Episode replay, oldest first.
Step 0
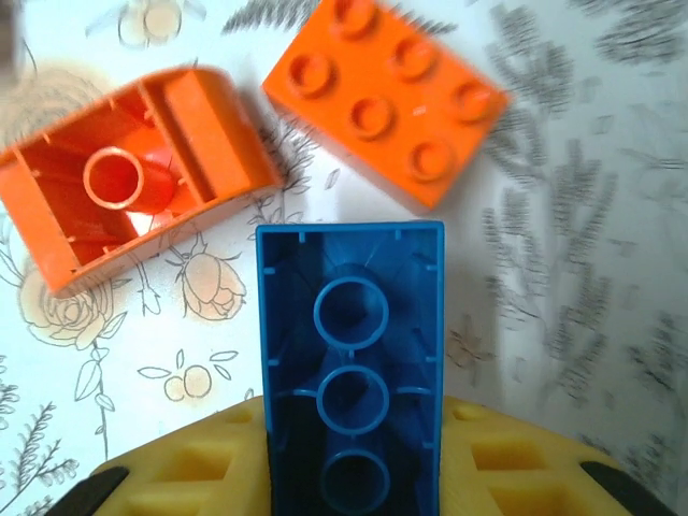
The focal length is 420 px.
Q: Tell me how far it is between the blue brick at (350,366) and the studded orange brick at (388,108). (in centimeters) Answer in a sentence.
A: distance from the blue brick at (350,366) to the studded orange brick at (388,108) is roughly 5.6 cm
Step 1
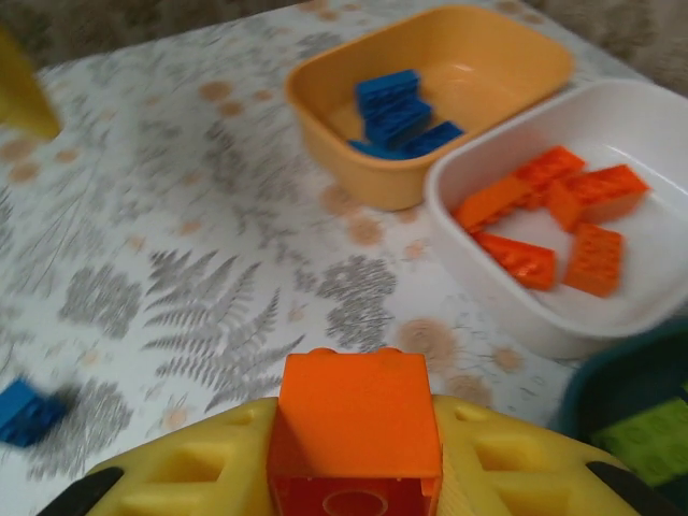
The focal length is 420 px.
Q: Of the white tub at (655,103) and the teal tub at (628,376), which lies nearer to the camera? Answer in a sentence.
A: Between the teal tub at (628,376) and the white tub at (655,103), the nearer to the camera turns out to be the teal tub.
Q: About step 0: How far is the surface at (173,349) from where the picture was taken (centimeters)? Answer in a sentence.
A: From the lens, the surface at (173,349) is about 11.4 cm away.
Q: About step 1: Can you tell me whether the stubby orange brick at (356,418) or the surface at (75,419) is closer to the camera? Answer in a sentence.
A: Comparing the stubby orange brick at (356,418) with the surface at (75,419), the nearer to the camera is the stubby orange brick at (356,418).
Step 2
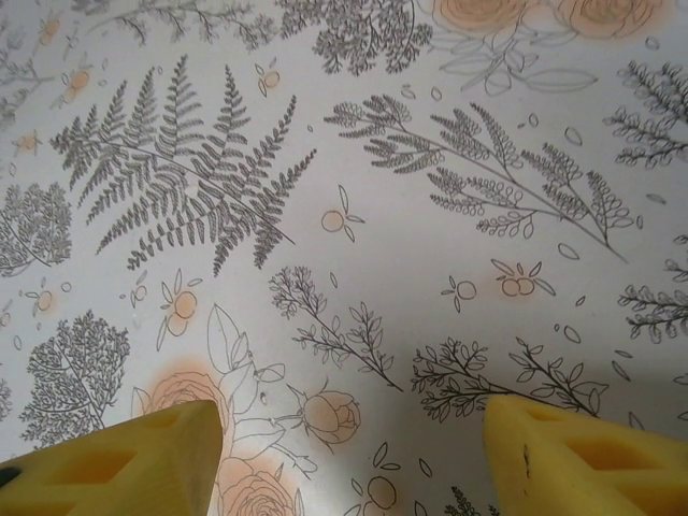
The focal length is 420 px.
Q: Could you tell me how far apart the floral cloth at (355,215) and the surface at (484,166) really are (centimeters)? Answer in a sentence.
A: The vector from the floral cloth at (355,215) to the surface at (484,166) has a length of 4.6 cm.
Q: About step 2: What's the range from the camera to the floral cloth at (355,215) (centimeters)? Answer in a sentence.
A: The z-distance from the camera to the floral cloth at (355,215) is 14.7 cm.
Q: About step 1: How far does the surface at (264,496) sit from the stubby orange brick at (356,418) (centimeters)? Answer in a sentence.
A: The distance from the stubby orange brick at (356,418) to the surface at (264,496) is 2.1 cm.
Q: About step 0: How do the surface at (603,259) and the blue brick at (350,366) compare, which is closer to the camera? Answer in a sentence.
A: Of the surface at (603,259) and the blue brick at (350,366), the shallower in depth is the blue brick at (350,366).
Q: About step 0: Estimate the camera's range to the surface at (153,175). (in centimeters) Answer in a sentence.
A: Along the camera's viewing axis, the surface at (153,175) is 9.6 cm out.
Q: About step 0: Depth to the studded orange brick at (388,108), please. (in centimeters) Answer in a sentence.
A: The distance from the camera to the studded orange brick at (388,108) is 9.2 cm.
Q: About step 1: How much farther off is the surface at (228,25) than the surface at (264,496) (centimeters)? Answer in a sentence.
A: Subtracting the depth of the surface at (264,496) from that of the surface at (228,25) gives 47.6 cm.
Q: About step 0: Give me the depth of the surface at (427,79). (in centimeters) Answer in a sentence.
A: Measured from the camera, the surface at (427,79) is 9.3 cm away.
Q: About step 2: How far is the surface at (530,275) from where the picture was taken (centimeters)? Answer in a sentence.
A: The z-distance from the camera to the surface at (530,275) is 12.2 cm.
